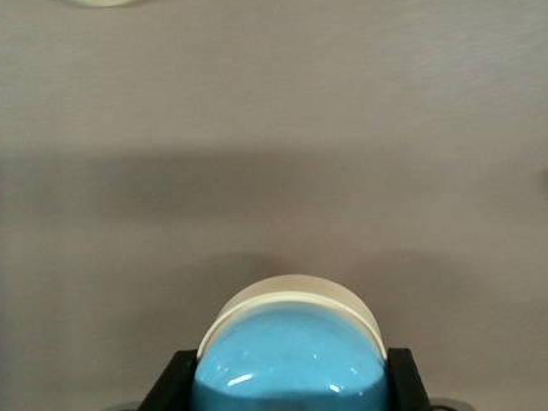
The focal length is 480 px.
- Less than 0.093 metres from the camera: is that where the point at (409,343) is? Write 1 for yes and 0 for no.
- 0
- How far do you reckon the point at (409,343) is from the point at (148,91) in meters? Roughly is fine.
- approx. 0.16 metres
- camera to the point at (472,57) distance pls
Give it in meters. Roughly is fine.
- approx. 0.19 metres
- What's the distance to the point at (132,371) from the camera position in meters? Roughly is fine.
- approx. 0.23 metres
